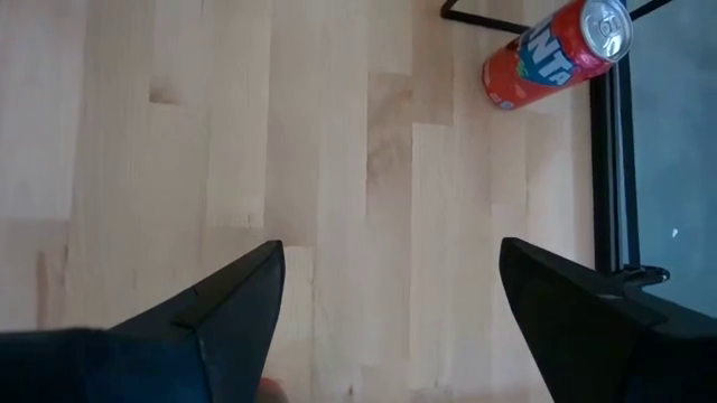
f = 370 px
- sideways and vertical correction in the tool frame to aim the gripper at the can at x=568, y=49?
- Right: 6.3 inches, up: 2.7 inches.
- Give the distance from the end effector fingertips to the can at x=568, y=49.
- 11.0 inches.
